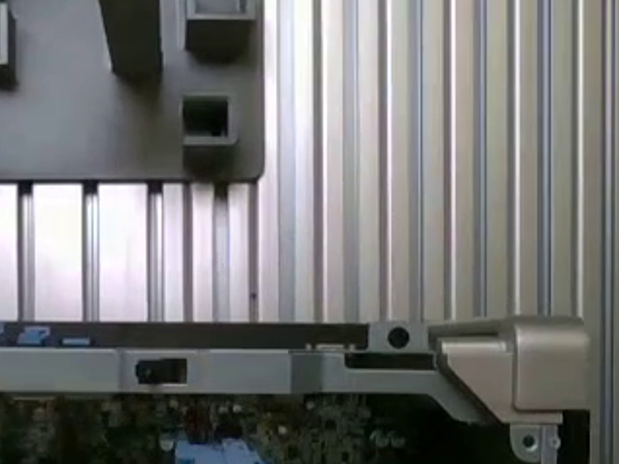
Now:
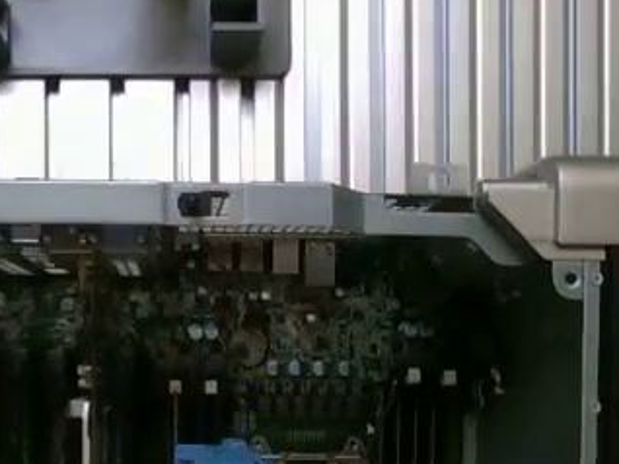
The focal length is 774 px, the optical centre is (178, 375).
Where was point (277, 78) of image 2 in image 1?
[251, 182]
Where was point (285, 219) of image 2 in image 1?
[243, 383]
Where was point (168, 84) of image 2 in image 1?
[141, 187]
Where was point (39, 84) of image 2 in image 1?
[12, 187]
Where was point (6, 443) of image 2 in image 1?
out of view
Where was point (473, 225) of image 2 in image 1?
[434, 381]
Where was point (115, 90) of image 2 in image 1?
[89, 192]
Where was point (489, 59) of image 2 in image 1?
[463, 162]
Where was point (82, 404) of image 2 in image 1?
out of view
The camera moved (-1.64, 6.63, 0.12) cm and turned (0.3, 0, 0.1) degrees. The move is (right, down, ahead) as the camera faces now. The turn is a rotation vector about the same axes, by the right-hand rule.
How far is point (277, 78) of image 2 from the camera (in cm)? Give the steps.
Same point in image 1: (251, 182)
Lens distortion: small
With the camera's turn undone = (251, 182) rotated by (-0.3, 0, -0.1) degrees = (251, 186)
Disparity in y = 186 − 78 = 108 px
Pixels from centre = 186 − 375 = -189 px
Depth = (focal length × move down − pixels from centre × move ahead) / disparity = (774 × 6.63 − (-189) × 0.12) / 108 = (5131.62 − (-22.68)) / 108 = 5154.3 / 108 = 47.7 cm
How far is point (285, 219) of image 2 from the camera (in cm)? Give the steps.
Same point in image 1: (243, 383)
Lens distortion: small
With the camera's turn undone = (243, 383) rotated by (-0.3, 0, -0.1) degrees = (243, 387)
Disparity in y = 387 − 219 = 168 px
Pixels from centre = 387 − 375 = 12 px
Depth = (focal length × move down − pixels from centre × move ahead) / disparity = (774 × 6.63 − 12 × 0.12) / 168 = (5131.62 − 1.44) / 168 = 5130.18 / 168 = 30.5 cm
